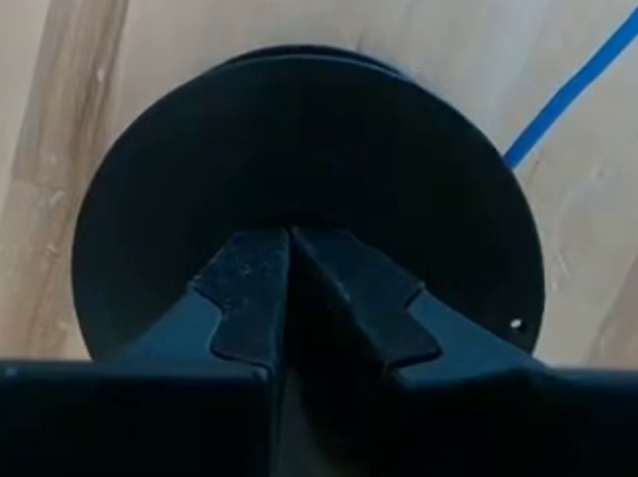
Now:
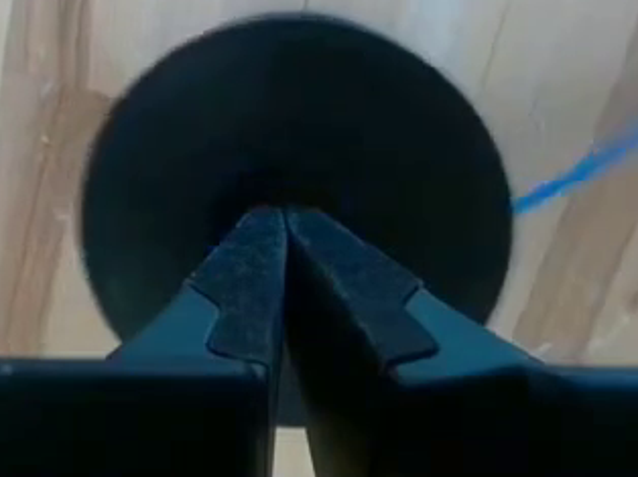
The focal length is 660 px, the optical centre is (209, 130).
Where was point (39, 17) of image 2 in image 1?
[53, 124]
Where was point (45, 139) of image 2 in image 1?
[51, 247]
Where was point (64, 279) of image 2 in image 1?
hidden
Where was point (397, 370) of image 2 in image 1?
on the gripper
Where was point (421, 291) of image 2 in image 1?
on the gripper
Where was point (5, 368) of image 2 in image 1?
on the gripper
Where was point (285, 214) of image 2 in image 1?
on the gripper
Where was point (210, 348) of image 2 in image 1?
on the gripper
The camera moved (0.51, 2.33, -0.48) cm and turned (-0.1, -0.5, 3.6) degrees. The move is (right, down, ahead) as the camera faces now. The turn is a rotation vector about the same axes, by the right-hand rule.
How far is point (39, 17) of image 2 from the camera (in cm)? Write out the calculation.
Same point in image 1: (53, 124)
Lens distortion: small
With the camera's turn undone = (53, 124) rotated by (0.1, 0.5, -3.6) degrees = (59, 132)
Shift in y = 132 - 17 = 115 px
Pixels from centre = 132 - 130 = 2 px
Depth = (focal length × move down - pixels from centre × move ahead) / shift = (660 × 2.33 - 2 × (-0.48)) / 115 = (1537.8 - (-0.96)) / 115 = 1538.76 / 115 = 13.4 cm
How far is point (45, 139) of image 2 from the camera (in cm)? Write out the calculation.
Same point in image 1: (51, 247)
Lens distortion: small
With the camera's turn undone = (51, 247) rotated by (0.1, 0.5, -3.6) degrees = (65, 255)
Shift in y = 255 - 139 = 116 px
Pixels from centre = 255 - 130 = 125 px
Depth = (focal length × move down - pixels from centre × move ahead) / shift = (660 × 2.33 - 125 × (-0.48)) / 116 = (1537.8 - (-60)) / 116 = 1597.8 / 116 = 13.8 cm
